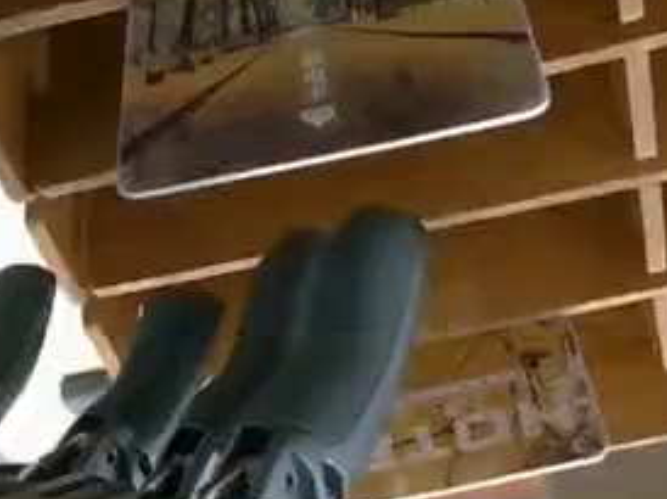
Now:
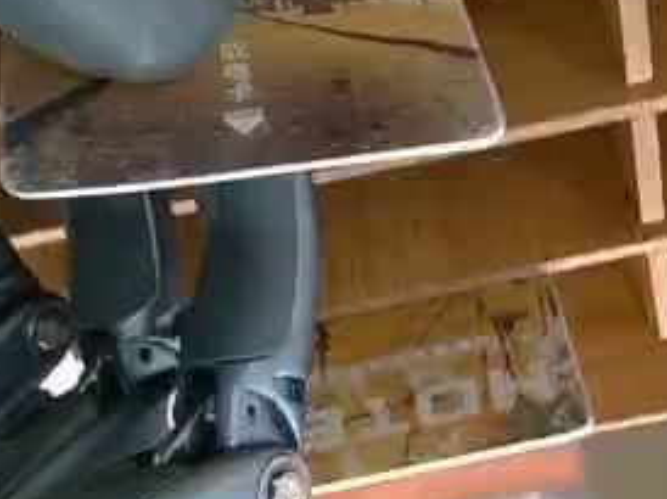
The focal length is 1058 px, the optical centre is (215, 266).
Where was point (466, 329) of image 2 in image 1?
[496, 366]
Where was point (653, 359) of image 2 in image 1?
[659, 387]
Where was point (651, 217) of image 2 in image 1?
[657, 269]
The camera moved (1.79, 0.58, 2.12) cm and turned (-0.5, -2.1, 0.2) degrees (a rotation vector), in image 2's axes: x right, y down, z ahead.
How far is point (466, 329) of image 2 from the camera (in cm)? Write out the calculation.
Match in image 1: (496, 366)
Lens distortion: small
Corrected for the turn = (496, 366) rotated by (0.5, 2.1, -0.2) degrees = (538, 357)
Shift in x = 538 − 466 = 72 px
Pixels from centre = 538 − 215 = 323 px
Depth = (focal length × move right − pixels from centre × move ahead) ÷ shift = (1058 × 1.79 − 323 × 2.12) ÷ 72 = (1893.82 − 684.76) ÷ 72 = 1209.06 ÷ 72 = 16.8 cm
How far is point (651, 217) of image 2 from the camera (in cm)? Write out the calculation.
Match in image 1: (657, 269)
Lens distortion: small
Corrected for the turn = (657, 269) rotated by (0.5, 2.1, -0.2) degrees = (703, 258)
Shift in x = 703 − 651 = 52 px
Pixels from centre = 703 − 215 = 488 px
Depth = (focal length × move right − pixels from centre × move ahead) ÷ shift = (1058 × 1.79 − 488 × 2.12) ÷ 52 = (1893.82 − 1034.56) ÷ 52 = 859.26 ÷ 52 = 16.5 cm
